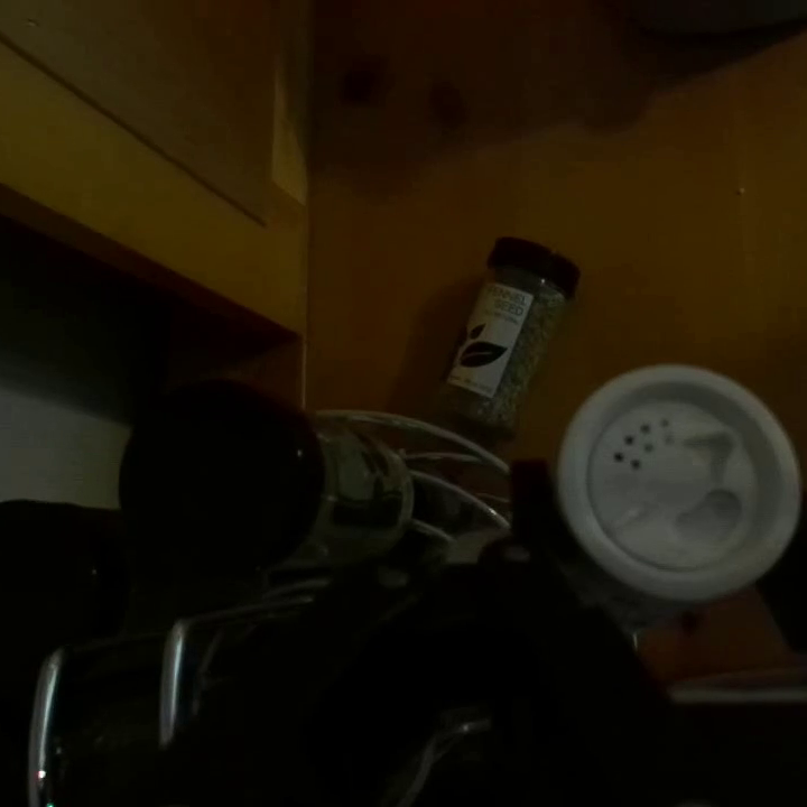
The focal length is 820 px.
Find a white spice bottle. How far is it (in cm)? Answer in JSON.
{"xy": [527, 289], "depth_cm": 38.1}
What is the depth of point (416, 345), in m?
0.429
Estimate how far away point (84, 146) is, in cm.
29.0
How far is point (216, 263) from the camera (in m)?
0.366
